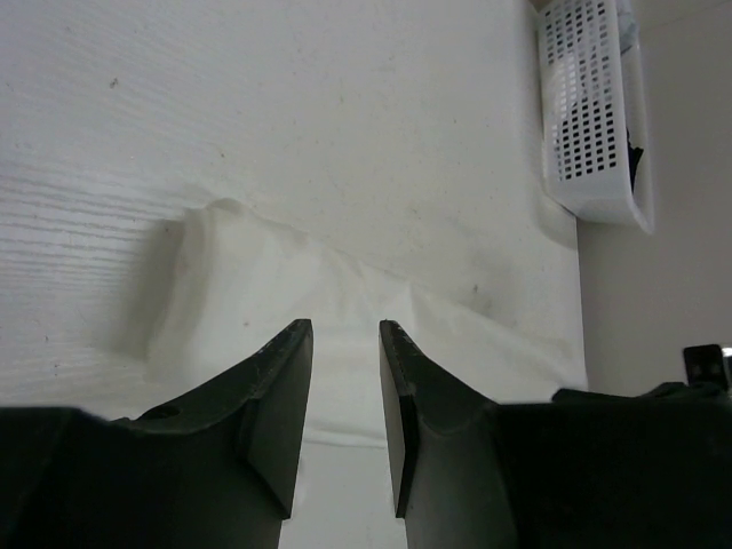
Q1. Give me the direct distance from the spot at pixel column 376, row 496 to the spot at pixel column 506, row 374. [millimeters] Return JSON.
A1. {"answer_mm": 227}

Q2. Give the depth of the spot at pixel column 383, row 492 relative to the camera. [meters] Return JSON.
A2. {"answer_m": 0.300}

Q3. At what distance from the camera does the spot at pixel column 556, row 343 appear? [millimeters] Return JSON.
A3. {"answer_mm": 601}

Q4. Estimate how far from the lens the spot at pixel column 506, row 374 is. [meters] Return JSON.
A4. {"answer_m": 0.465}

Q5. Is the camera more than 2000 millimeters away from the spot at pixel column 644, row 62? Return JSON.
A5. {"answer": false}

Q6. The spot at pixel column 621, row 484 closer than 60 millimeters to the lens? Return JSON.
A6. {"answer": true}

